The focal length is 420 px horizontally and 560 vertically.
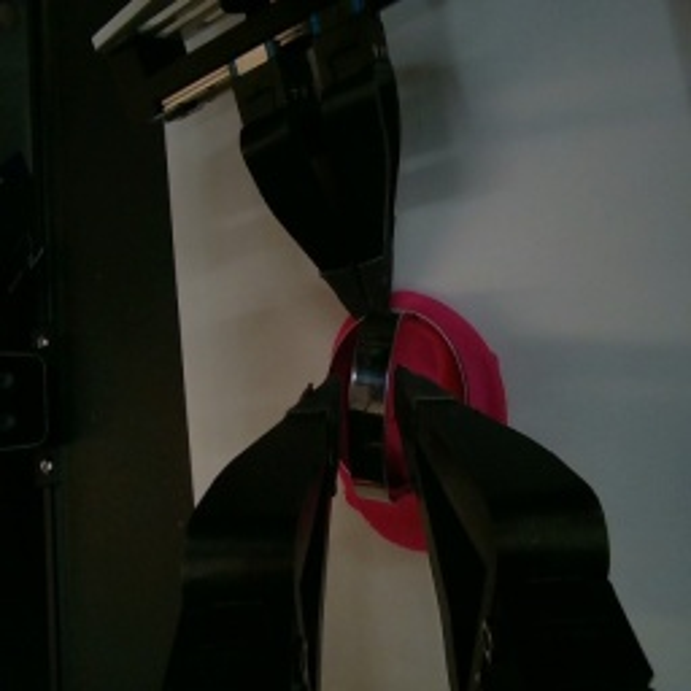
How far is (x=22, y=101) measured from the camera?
11.35 inches

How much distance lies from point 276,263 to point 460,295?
9.7cm

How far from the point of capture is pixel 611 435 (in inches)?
7.07

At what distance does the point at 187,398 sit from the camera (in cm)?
24.1

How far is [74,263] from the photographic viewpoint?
10.72 inches

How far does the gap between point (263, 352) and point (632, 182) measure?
0.607ft

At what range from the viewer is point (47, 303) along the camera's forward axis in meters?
0.276

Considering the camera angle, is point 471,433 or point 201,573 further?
point 471,433

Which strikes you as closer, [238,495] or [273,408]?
[238,495]

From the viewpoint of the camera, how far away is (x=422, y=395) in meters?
0.120

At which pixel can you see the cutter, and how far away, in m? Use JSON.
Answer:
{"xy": [376, 408], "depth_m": 0.133}

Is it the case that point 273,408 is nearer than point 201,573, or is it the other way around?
point 201,573

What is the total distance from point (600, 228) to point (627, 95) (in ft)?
0.150

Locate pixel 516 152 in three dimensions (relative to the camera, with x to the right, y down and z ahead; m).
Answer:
(0.081, -0.068, 0.198)

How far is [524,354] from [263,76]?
13.9 cm

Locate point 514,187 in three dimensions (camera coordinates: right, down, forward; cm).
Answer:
(7.9, -5.6, 19.7)

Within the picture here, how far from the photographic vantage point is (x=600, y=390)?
18.2cm

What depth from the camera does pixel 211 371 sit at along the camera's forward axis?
0.237 metres
